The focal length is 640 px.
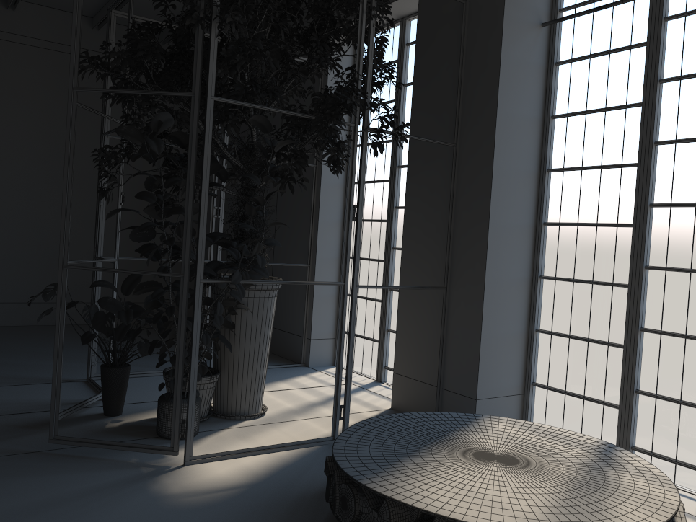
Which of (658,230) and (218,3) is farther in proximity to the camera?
(658,230)

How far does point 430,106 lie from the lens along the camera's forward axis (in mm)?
5349

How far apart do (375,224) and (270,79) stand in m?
2.03

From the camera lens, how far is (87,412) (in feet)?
16.1

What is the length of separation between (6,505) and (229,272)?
5.87m

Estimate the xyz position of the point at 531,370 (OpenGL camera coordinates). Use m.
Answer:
(1.45, -0.87, -5.06)

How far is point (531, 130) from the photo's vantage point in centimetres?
497

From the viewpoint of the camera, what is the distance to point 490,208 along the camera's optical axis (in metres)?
4.76

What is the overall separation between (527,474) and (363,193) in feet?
7.34

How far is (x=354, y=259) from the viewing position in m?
4.56

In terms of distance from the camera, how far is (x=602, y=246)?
4624 mm

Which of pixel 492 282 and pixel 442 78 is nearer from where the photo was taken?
pixel 492 282

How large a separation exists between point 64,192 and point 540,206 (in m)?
3.45

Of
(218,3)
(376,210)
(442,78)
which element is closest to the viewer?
(218,3)

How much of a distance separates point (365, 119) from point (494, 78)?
41.9 inches

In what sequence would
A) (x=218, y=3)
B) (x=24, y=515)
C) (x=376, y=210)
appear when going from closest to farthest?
1. (x=24, y=515)
2. (x=218, y=3)
3. (x=376, y=210)

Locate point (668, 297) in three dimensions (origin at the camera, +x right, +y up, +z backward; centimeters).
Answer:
(211, -24, -422)

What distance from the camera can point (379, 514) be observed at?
2.79 meters

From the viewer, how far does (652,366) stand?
169 inches

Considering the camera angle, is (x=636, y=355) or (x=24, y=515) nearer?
(x=24, y=515)

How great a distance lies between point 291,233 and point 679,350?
14.9ft

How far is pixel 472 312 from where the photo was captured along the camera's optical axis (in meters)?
4.88

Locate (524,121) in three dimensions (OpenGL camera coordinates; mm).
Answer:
(1361, 1075, -4923)
